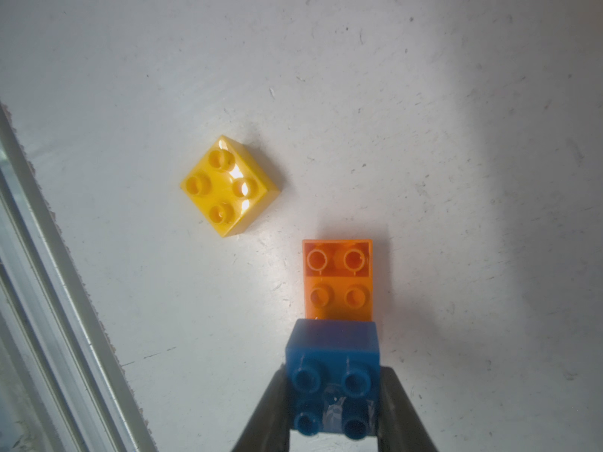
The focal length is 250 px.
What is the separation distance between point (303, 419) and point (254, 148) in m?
0.110

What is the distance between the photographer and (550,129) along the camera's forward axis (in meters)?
0.108

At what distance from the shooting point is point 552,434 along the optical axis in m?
0.117

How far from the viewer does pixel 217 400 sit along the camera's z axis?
14.8 centimetres

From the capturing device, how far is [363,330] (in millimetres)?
91

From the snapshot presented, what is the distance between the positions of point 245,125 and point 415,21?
0.291 ft

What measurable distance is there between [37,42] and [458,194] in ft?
0.763

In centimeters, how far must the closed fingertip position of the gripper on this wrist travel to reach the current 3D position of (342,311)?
2.6

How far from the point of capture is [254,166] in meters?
0.122

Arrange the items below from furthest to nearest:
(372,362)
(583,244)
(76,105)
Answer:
(76,105) → (583,244) → (372,362)

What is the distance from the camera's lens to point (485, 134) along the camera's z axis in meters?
0.112

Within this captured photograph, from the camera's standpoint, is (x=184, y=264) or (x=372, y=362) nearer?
(x=372, y=362)

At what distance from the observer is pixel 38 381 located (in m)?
0.170

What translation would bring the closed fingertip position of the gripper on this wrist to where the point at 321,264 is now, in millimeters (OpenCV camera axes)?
(1, -38, 12)

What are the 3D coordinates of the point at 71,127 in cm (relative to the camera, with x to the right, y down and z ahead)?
(-12.9, -5.1, 14.7)

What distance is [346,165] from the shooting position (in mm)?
123

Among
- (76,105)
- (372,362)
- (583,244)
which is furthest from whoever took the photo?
(76,105)

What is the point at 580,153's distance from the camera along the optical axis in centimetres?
10.6

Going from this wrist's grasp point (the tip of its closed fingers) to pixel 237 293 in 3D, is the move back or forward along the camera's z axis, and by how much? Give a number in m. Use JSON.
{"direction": "forward", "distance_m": 0.046}

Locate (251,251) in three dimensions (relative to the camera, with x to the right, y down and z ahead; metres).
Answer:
(-0.026, 0.013, 0.135)

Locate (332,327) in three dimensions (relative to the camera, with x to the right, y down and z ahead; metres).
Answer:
(0.012, 0.036, 0.094)

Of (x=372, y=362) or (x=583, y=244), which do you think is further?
(x=583, y=244)

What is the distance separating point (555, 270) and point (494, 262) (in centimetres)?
2.6

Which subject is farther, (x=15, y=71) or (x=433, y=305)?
(x=15, y=71)

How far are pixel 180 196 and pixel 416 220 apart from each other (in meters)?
0.123

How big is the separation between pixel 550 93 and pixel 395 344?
0.412 ft

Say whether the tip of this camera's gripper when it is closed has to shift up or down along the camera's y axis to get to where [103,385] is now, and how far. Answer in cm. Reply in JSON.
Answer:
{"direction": "down", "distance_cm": 4.0}
